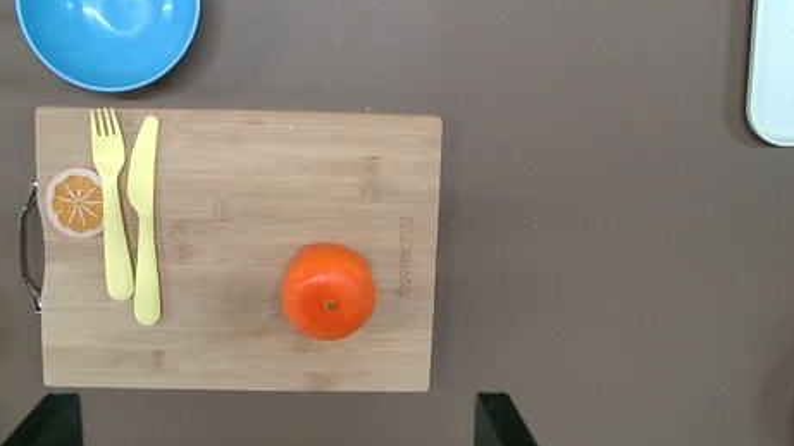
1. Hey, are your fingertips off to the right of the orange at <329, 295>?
No.
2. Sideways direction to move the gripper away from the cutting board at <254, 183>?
right
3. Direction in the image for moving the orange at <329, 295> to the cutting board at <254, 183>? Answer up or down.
up
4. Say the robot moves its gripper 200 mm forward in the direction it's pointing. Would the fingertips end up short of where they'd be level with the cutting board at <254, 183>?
Yes.
